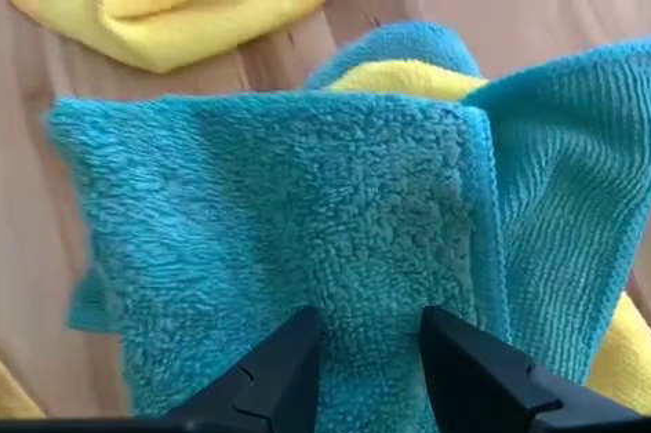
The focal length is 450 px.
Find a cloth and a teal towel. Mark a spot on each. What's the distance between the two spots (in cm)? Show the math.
Cloth: pixel (364, 344), depth ≈ 10.7 cm
Teal towel: pixel (366, 262), depth ≈ 10.7 cm
Difference across the image ≈ 1.9 cm
Depth difference = 10.7 - 10.7 = 0.0 cm
Straight-line distance = √(difference across the image² + depth difference²) = √(1.9² + 0.0²) = 1.9 cm
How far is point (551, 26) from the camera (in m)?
0.21
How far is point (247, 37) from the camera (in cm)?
20.5
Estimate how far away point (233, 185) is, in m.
0.12
